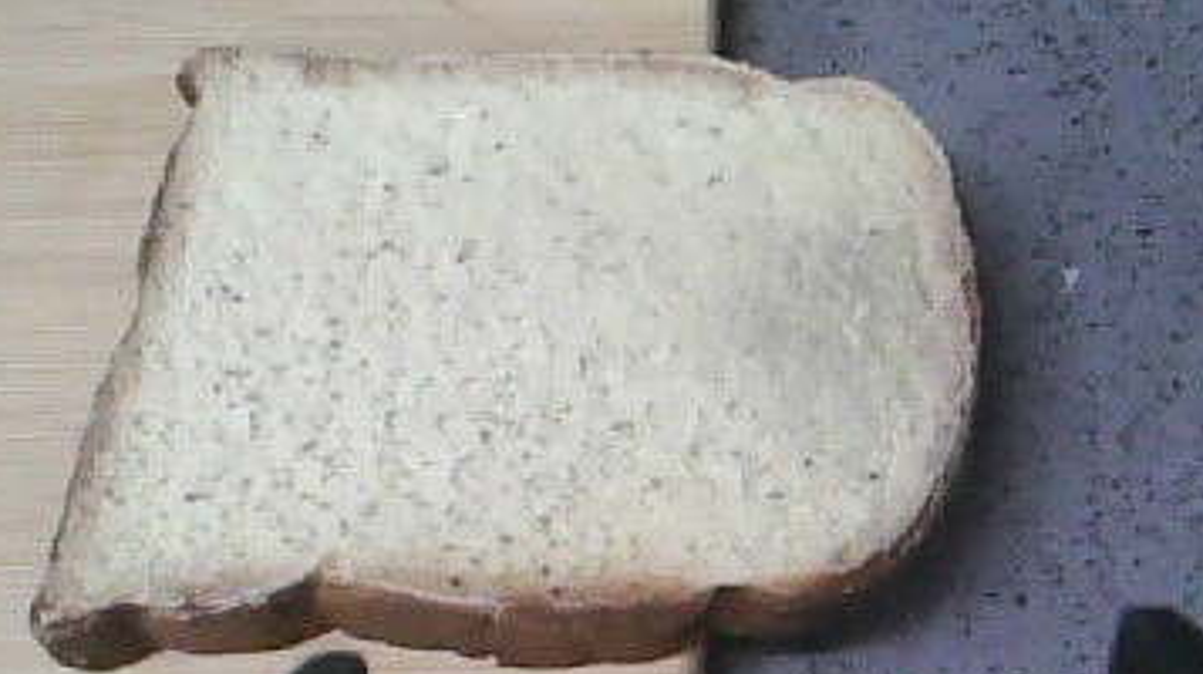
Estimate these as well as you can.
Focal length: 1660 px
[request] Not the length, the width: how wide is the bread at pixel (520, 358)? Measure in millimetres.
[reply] 137 mm
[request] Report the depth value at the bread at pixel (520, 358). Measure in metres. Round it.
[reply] 0.26 m
